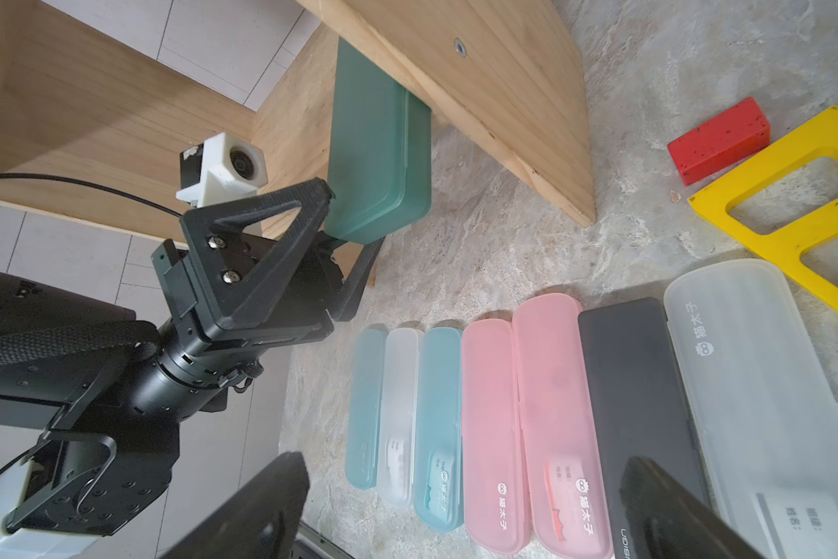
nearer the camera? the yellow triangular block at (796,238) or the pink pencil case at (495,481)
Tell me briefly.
I'd say the yellow triangular block.
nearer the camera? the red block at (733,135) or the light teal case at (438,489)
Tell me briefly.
I'd say the red block.
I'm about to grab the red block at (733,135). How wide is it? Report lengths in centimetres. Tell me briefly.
It's about 3.6 cm across.
